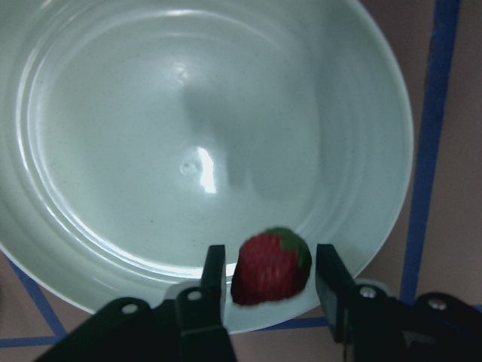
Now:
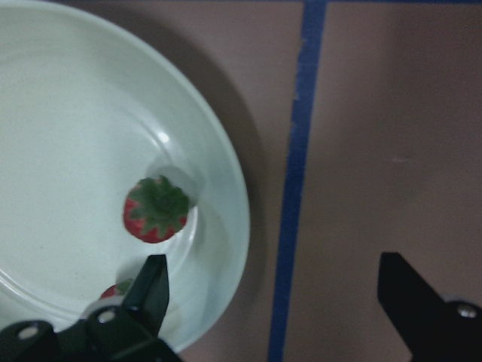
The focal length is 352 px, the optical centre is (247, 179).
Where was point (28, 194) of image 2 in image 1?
[132, 163]
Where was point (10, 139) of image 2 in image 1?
[102, 103]
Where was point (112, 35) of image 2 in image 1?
out of view
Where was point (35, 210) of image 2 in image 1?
[142, 179]
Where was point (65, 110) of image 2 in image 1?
[165, 55]
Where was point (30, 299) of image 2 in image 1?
[149, 274]
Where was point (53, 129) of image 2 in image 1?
[153, 81]
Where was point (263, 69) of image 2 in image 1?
out of view
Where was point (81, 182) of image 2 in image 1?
[192, 139]
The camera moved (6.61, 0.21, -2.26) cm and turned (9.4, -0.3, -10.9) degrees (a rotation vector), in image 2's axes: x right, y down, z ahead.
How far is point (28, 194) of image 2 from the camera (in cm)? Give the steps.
Same point in image 1: (132, 163)
Lens distortion: small
With the camera's turn undone = (132, 163) rotated by (-9.4, 0.3, 10.9) degrees = (134, 199)
Disparity in x = 134 - 28 = 106 px
Pixels from centre = 134 - 247 = -113 px
Depth = (focal length × move right - pixels from centre × move ahead) / disparity = (352 × 6.61 - (-113) × (-2.26)) / 106 = (2326.72 - 255.38) / 106 = 2071.34 / 106 = 19.5 cm
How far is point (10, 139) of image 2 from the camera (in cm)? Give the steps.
Same point in image 1: (102, 103)
Lens distortion: small
With the camera's turn undone = (102, 103) rotated by (-9.4, 0.3, 10.9) degrees = (119, 137)
Disparity in x = 119 - 10 = 109 px
Pixels from centre = 119 - 247 = -128 px
Depth = (focal length × move right - pixels from centre × move ahead) / disparity = (352 × 6.61 - (-128) × (-2.26)) / 109 = (2326.72 - 289.28) / 109 = 2037.44 / 109 = 18.7 cm
